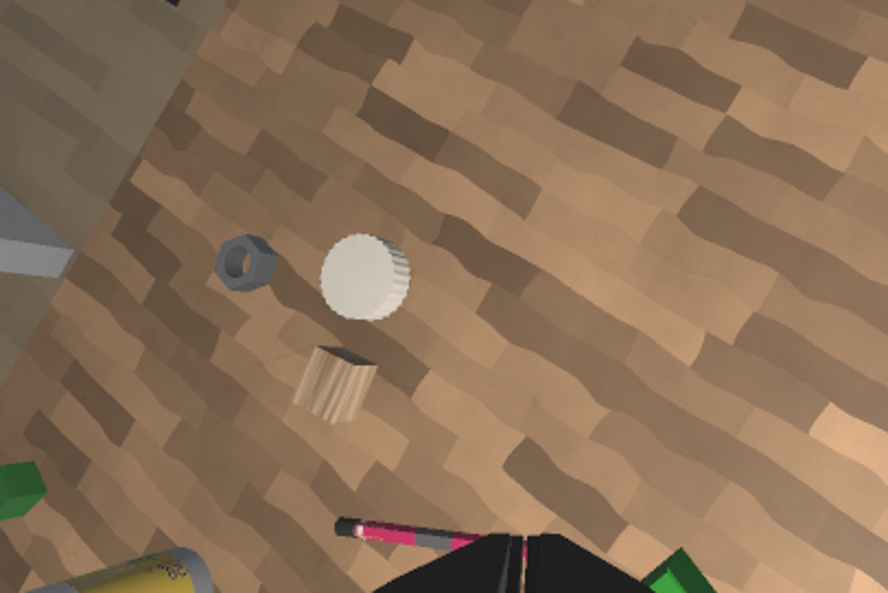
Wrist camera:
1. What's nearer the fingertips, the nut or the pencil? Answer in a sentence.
Comparing the nut with the pencil, the fingertips are nearer to the pencil.
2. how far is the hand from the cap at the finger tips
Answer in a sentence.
The straight-line distance between the gripper tips and the cap is 32.4 cm.
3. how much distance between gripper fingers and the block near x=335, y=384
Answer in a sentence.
The distance separating the block near x=335, y=384 from the fingertips is 31.6 cm.
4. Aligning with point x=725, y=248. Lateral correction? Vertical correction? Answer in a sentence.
For a straight-on approach to point x=725, y=248, shift the end effector 9.6 cm right and 1.7 cm up.
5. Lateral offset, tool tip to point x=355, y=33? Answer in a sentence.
To be in line with point x=355, y=33, the fingertips should slide 12.8 cm left.
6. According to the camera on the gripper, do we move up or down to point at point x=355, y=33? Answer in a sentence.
To aim directly at point x=355, y=33, the end effector must shift, in its own camera frame, up.
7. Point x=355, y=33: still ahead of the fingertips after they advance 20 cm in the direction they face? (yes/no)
Yes.
